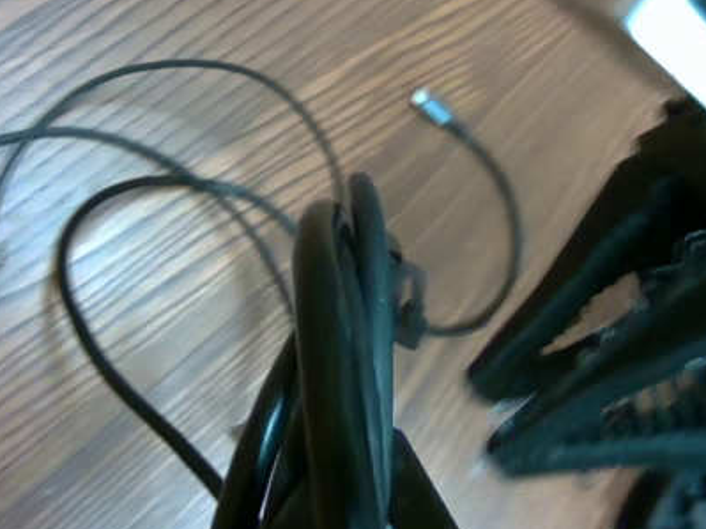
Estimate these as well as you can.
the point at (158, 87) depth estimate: 28.8 centimeters.
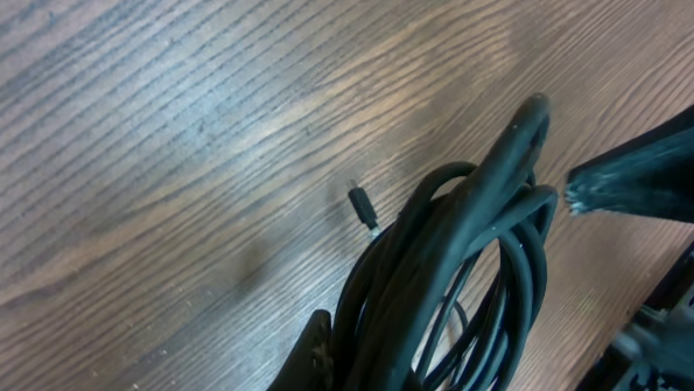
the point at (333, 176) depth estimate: 25.8 centimeters.
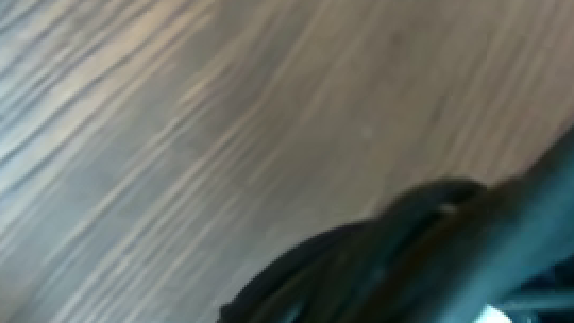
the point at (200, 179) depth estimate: 27.7 centimeters.
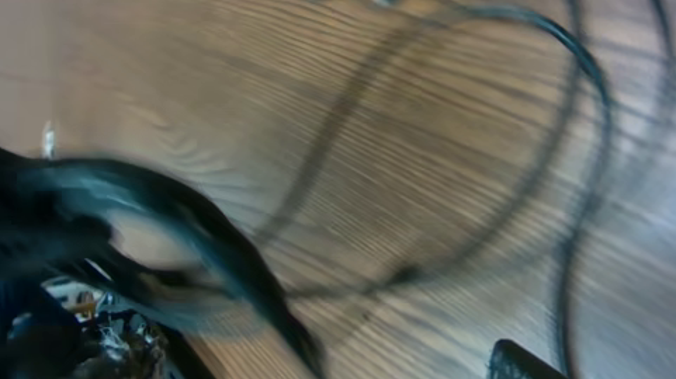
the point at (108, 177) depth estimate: 11.9 centimeters.
